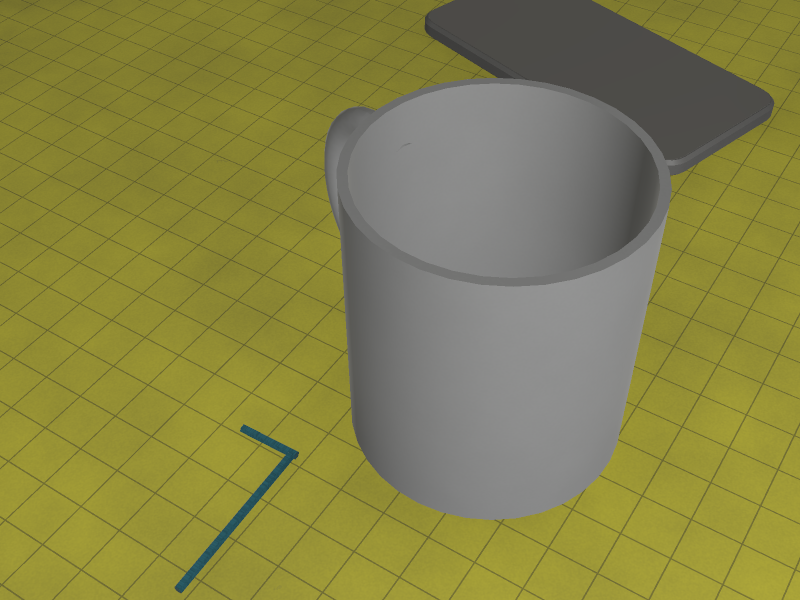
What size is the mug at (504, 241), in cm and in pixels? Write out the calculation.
Real span ≈ 13.1 cm
Edge pixels: (486, 78), (535, 513)
Span in the image = √((535 - 486)² + (513 - 78)²) = 438 px
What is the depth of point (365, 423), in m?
0.327
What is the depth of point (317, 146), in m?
0.458
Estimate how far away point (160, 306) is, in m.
0.390
